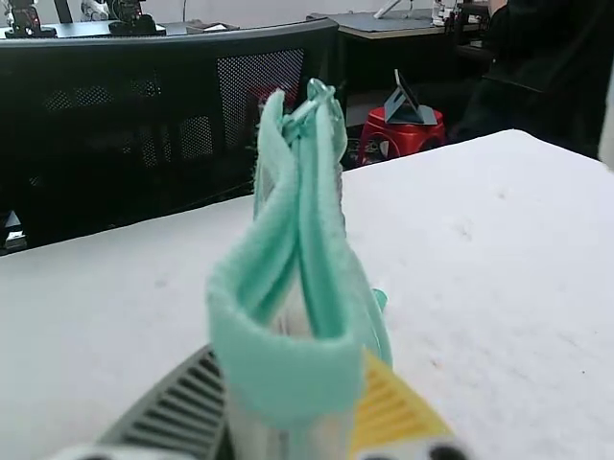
[request] Depth comparison between the point at (303, 34) and the point at (129, 253): which is farther? Use a full sentence.
[reply] Between the point at (303, 34) and the point at (129, 253), the one lying at greater depth is the point at (303, 34).
[request] What's the camera's distance to the point at (127, 86)? Use a full sentence.
[reply] The depth of the point at (127, 86) is 552 millimetres.
[request] What's the z-distance of the point at (227, 113) from the camera? Use a full sentence.
[reply] In this image, the depth of the point at (227, 113) is roughly 661 millimetres.
[request] How far back from the lens is the point at (8, 355)? Use a full sentence.
[reply] The depth of the point at (8, 355) is 337 millimetres.
[request] how far is it the point at (303, 34) to the point at (8, 355)
Reply in plain English.
[reply] Straight-line distance, the point at (303, 34) to the point at (8, 355): 537 millimetres.
[request] Camera distance of the point at (552, 398)? Use a full sentence.
[reply] The distance from the camera to the point at (552, 398) is 310 millimetres.
[request] What's the distance from my viewpoint to the point at (99, 382)? Use a full sentence.
[reply] In camera coordinates, the point at (99, 382) has a depth of 312 millimetres.
